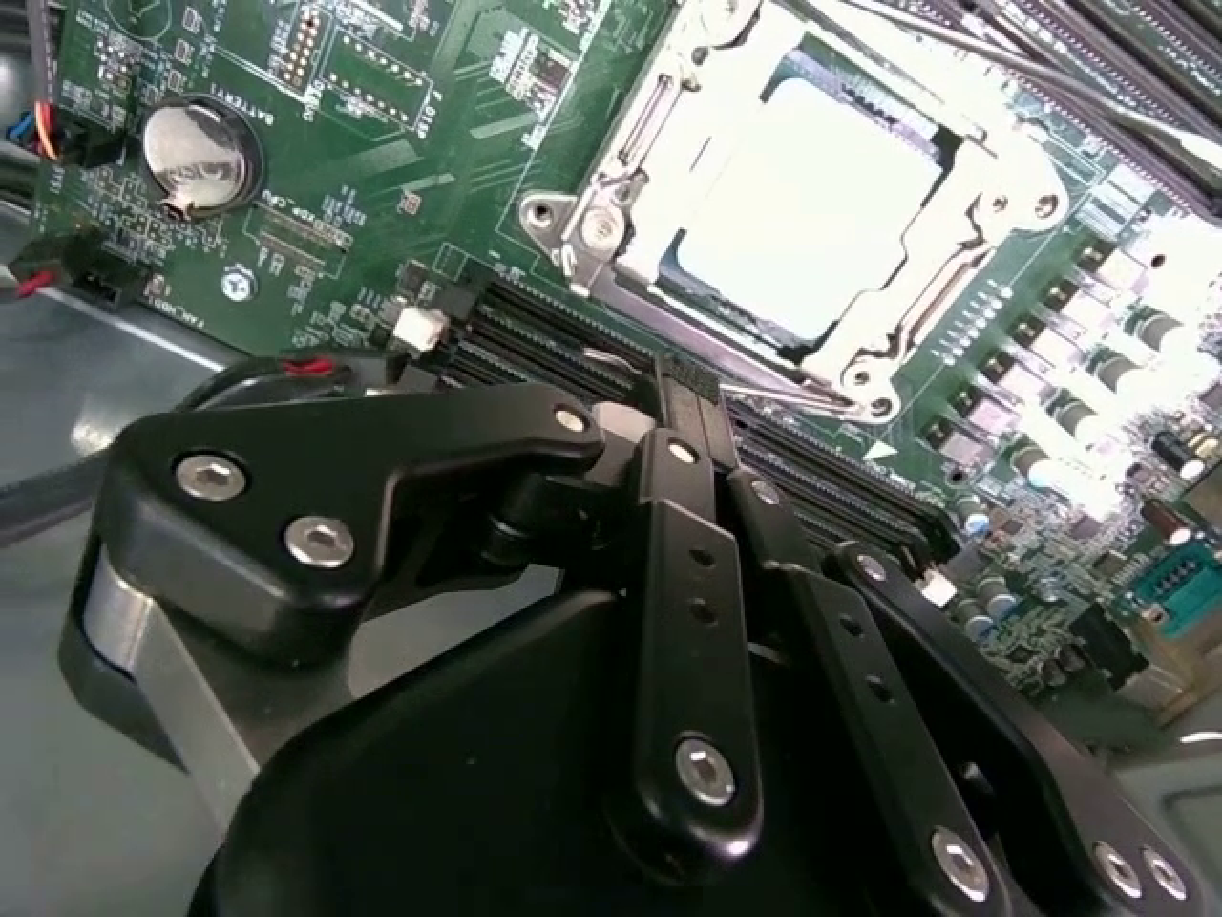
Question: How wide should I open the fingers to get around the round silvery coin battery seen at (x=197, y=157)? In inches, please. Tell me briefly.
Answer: That'd be about 0.9 inches.

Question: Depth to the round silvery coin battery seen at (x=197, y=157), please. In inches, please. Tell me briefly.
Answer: About 5.9 inches.

